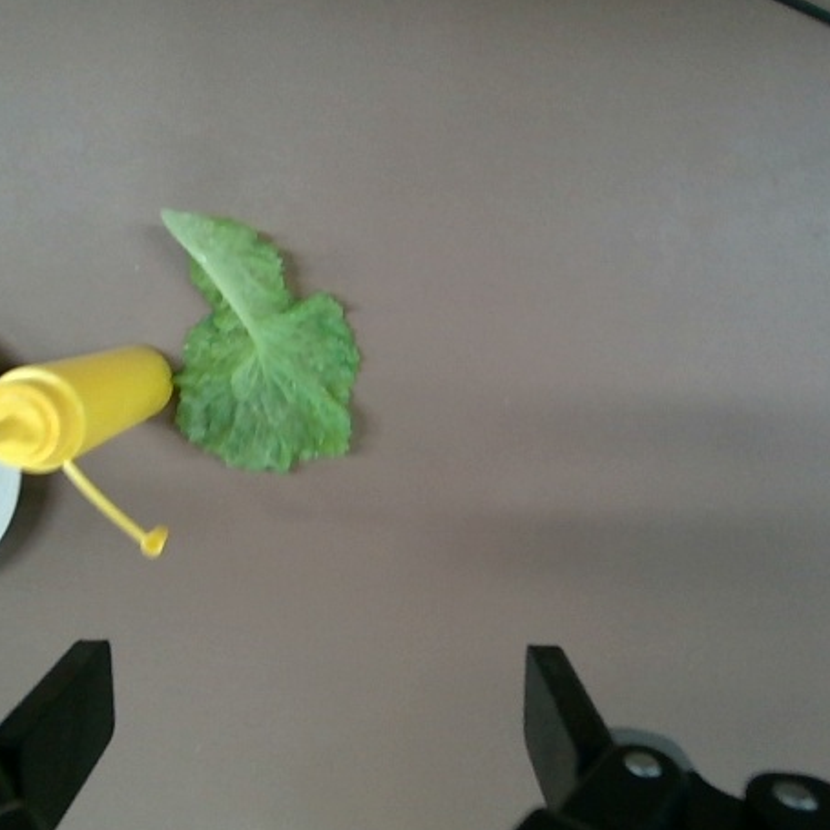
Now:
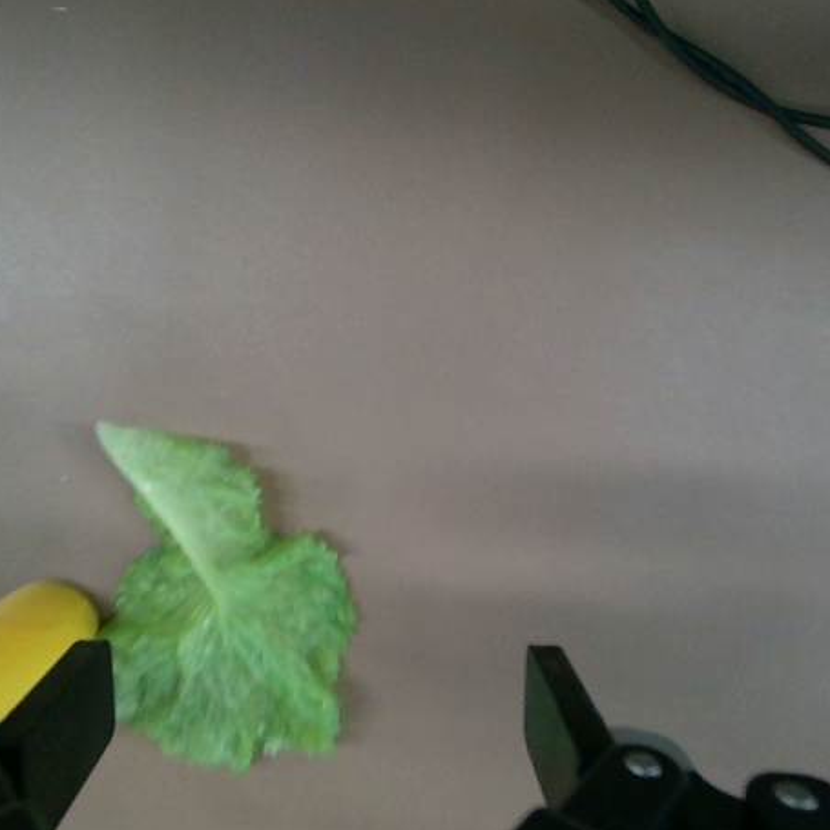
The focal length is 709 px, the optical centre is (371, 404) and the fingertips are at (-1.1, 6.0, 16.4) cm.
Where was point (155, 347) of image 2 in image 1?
[196, 160]
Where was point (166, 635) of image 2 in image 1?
[222, 373]
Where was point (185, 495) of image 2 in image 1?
[227, 262]
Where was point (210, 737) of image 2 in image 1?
[259, 450]
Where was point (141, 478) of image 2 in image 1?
[196, 250]
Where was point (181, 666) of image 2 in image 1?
[234, 395]
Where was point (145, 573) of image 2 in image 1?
[203, 335]
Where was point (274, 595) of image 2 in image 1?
[298, 341]
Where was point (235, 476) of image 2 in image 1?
[262, 250]
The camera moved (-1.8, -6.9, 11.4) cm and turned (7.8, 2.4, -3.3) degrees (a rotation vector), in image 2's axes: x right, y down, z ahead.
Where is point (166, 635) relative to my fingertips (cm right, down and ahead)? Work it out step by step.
Same point in image 1: (222, 373)
Lens distortion: small
Without the rotation = (222, 373) rotated by (-7.8, -2.4, 3.3) degrees = (190, 460)
Disparity in y = 460 - 635 = -175 px
Pixels from centre = 460 - 404 = 56 px
Depth = (focal length * move down - pixels from centre * move ahead) / disparity = (709 * (-6.9) - 56 * 11.4) / (-175) = (-4892.1 - 638.4) / (-175) = -5530.5 / (-175) = 31.6 cm
Right of the camera = (x - centre x) * depth / focal length = (166 - 371) * 31.6 / 709 = -9.1 cm
Down from the camera = (y - centre y) * depth / focal length = (635 - 404) * 31.6 / 709 = 10.3 cm
Offset = (right, down, depth) - fingertips = (-9.1, 10.3, 31.6) - (-1.1, 6.0, 16.4) = (-8.0, 4.3, 15.2) cm
Would closing now pinch that exact spot? no
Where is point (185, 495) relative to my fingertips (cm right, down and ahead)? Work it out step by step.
Same point in image 1: (227, 262)
Lens distortion: small
Without the rotation = (227, 262) rotated by (-7.8, -2.4, 3.3) degrees = (204, 351)
Disparity in y = 351 - 495 = -144 px
Pixels from centre = 351 - 404 = -53 px
Depth = (focal length * move down - pixels from centre * move ahead) / disparity = (709 * (-6.9) - (-53) * 11.4) / (-144) = (-4892.1 - (-604.2)) / (-144) = -4287.9 / (-144) = 29.8 cm
Right of the camera = (x - centre x) * depth / focal length = (185 - 371) * 29.8 / 709 = -7.8 cm
Down from the camera = (y - centre y) * depth / focal length = (495 - 404) * 29.8 / 709 = 3.8 cm
Offset = (right, down, depth) - fingertips = (-7.8, 3.8, 29.8) - (-1.1, 6.0, 16.4) = (-6.7, -2.2, 13.4) cm
Would closing now pinch that exact spot? no
